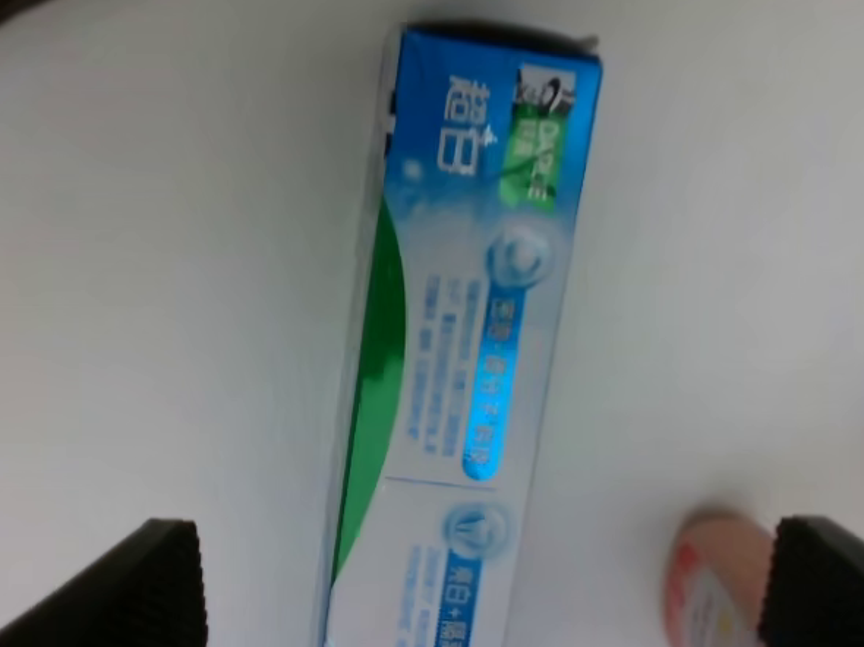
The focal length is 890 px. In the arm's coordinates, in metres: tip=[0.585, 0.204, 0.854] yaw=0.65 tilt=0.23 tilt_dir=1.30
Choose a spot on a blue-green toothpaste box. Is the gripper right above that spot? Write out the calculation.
Blue-green toothpaste box: at (469, 354)
Spot straight below the gripper: (405, 362)
Gap right in the image ≈ 0.015 m
Gap up in the image ≈ 0.001 m
Image right, in the arm's axes = (cos(yaw), sin(yaw)) = (cos(0.65), sin(0.65)) = (0.796, 0.605)
Image up, in the arm's axes = (-sin(yaw), cos(yaw)) = (-0.605, 0.796)
Move = gap right × image right + gap up × image up = 0.015 × (0.796, 0.605) + 0.001 × (-0.605, 0.796) = (0.011, 0.010) m
Target = tip + move = (0.585, 0.204) + (0.011, 0.010) = (0.596, 0.214) m
Distance to move = √(0.011² + 0.010²) = 0.015 m
Lined up (within 0.02 m)? 0.015 < 0.02, so yes
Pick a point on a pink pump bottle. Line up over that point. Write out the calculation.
Pink pump bottle: at (710, 590)
Spot straight below the gripper: (405, 362)
Gap right in the image ≈ 0.084 m
Gap up in the image ≈ -0.073 m
Image right, in the arm's axes = (cos(yaw), sin(yaw)) = (cos(0.65), sin(0.65)) = (0.796, 0.605)
Image up, in the arm's axes = (-sin(yaw), cos(yaw)) = (-0.605, 0.796)
Move = gap right × image right + gap up × image up = 0.084 × (0.796, 0.605) + (-0.073) × (-0.605, 0.796) = (0.111, -0.007) m
Target = tip + move = (0.585, 0.204) + (0.111, -0.007) = (0.696, 0.197) m
Distance to move = √(0.111² + (-0.007)²) = 0.111 m
Lined up before moving (within 0.02 m)? 0.111 ≥ 0.02, so no
